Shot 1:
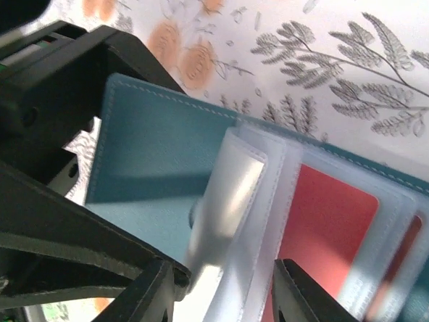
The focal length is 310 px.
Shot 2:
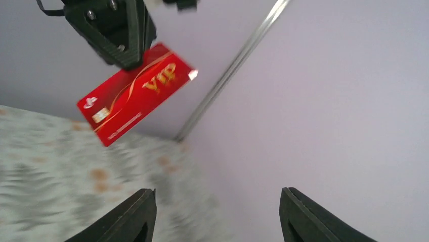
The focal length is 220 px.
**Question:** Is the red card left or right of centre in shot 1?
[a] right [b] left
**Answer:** [a]

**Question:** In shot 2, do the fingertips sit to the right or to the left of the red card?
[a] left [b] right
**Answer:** [b]

